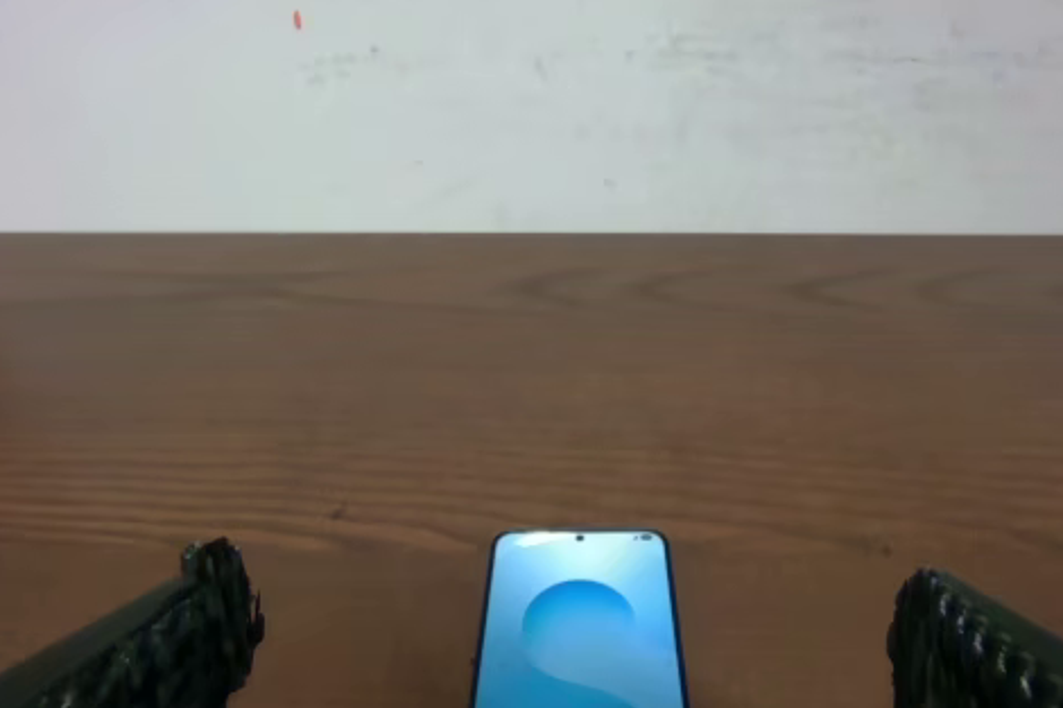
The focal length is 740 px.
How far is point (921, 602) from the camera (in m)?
0.090
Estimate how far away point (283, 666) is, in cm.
27.7
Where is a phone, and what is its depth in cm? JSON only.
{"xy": [580, 688], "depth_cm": 25.9}
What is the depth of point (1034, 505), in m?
0.345
